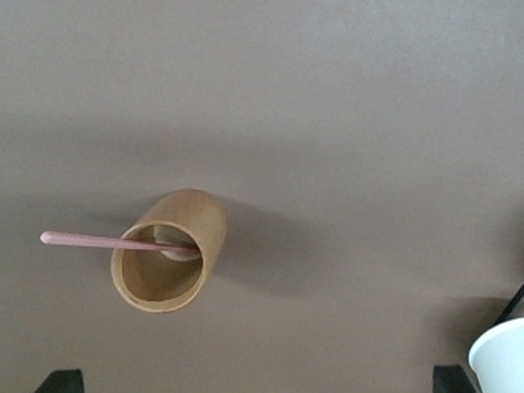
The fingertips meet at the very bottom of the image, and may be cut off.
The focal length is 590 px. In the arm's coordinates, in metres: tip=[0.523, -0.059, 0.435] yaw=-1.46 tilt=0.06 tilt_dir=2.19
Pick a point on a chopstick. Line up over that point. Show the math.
Chopstick: pixel (115, 242)
Spot straight below the gripper: (309, 157)
Gap right in the picture ≈ -0.154 m
Gap up in the picture ≈ -0.051 m
Picture right, in the arm's axes = (cos(yaw), sin(yaw)) = (cos(-1.46), sin(-1.46)) = (0.111, -0.994)
Picture up, in the arm's axes = (-sin(yaw), cos(yaw)) = (0.994, 0.111)
Move = gap right · picture right + gap up · picture up = -0.154 · (0.111, -0.994) + (-0.051) · (0.994, 0.111) = (-0.068, 0.147) m
Goal = tip + move = (0.523, -0.059) + (-0.068, 0.147) = (0.455, 0.088) m
Length of the move = √((-0.068)² + 0.147²) = 0.162 m
Lined up before moving (within 0.02 m)? 0.162 ≥ 0.02, so no
